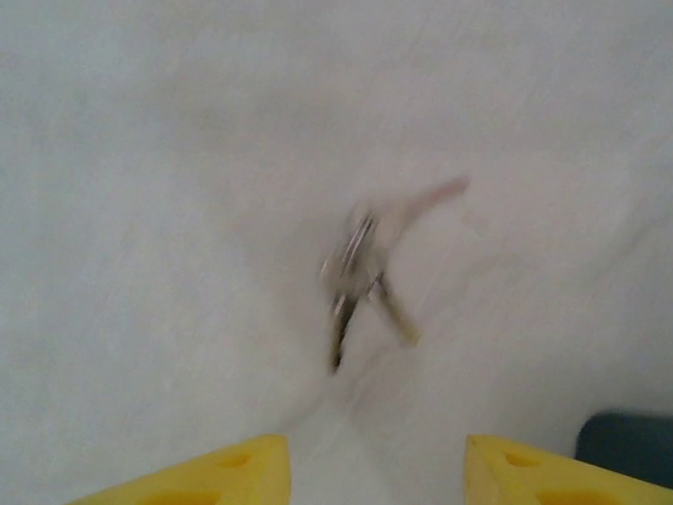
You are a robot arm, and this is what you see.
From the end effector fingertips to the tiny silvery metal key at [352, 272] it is 7.4 centimeters.
